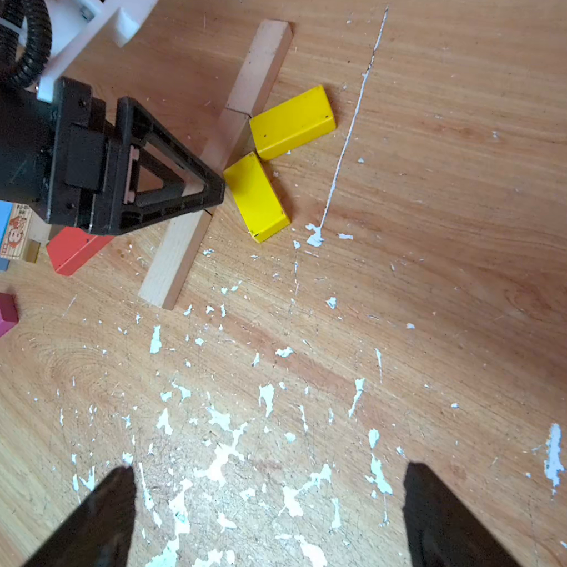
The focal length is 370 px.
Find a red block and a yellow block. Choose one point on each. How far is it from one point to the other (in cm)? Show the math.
Red block: pixel (73, 247), depth ≈ 31.3 cm
Yellow block: pixel (299, 120), depth ≈ 27.1 cm
Offset across the image ≈ 20.4 cm
Depth offset = 31.3 - 27.1 = 4.2 cm
Distance = sqrt(offset across the image^2 + depth offset^2) = sqrt(20.4^2 + 4.2^2) = 20.8 cm
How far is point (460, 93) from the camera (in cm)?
25.2
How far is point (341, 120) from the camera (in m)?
0.276
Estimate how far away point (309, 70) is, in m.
0.294
